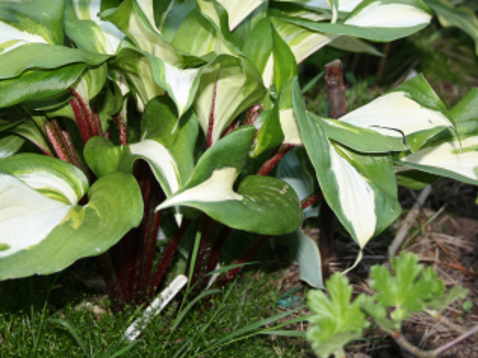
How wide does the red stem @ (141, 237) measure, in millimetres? roughly 7 millimetres
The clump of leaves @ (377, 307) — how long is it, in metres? It's about 0.088 metres long.
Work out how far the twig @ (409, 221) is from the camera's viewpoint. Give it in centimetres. 84.3 centimetres, roughly.
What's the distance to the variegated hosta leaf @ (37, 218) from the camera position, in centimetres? 56.0 centimetres, roughly.
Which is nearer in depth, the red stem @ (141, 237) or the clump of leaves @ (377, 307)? The clump of leaves.
